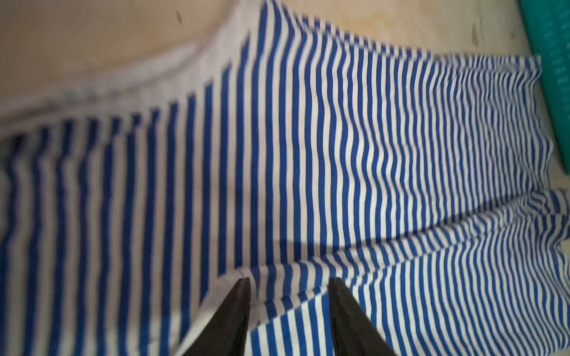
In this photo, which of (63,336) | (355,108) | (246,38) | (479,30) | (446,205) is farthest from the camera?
(479,30)

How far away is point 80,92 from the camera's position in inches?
4.20

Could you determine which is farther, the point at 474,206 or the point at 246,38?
the point at 474,206

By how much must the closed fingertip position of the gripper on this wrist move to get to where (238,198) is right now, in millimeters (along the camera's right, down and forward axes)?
(-31, -37, 31)

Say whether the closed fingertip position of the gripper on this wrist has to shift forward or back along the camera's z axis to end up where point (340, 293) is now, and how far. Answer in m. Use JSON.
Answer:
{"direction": "back", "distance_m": 0.019}

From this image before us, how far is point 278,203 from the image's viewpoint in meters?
0.134

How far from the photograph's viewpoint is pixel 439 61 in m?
0.197

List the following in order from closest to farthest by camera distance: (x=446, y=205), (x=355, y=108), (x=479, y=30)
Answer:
(x=355, y=108)
(x=446, y=205)
(x=479, y=30)

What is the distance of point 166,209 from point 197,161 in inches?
1.20

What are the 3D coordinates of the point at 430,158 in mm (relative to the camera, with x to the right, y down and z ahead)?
(130, -15, 181)

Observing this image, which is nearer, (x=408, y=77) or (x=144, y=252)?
(x=144, y=252)

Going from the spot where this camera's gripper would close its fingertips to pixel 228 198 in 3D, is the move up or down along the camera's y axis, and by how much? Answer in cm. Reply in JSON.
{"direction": "up", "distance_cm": 3.7}

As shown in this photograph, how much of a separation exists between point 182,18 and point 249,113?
68 millimetres

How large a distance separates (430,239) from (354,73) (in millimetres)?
146

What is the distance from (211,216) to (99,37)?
114 mm

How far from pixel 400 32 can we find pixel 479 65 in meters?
0.110

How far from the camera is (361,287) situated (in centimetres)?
14.7

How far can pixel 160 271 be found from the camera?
0.361 feet

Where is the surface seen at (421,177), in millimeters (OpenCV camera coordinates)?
(119, 1, 176)

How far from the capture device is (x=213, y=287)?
11.7 centimetres

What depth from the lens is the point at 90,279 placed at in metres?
0.101

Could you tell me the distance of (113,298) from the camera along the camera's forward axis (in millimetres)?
103

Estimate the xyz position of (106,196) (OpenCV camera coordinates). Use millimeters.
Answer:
(-96, 10, 106)

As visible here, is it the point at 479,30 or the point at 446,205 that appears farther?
the point at 479,30

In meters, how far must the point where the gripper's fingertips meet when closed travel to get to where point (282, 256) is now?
0.036

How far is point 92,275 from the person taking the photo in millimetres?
101

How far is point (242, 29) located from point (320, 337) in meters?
0.203
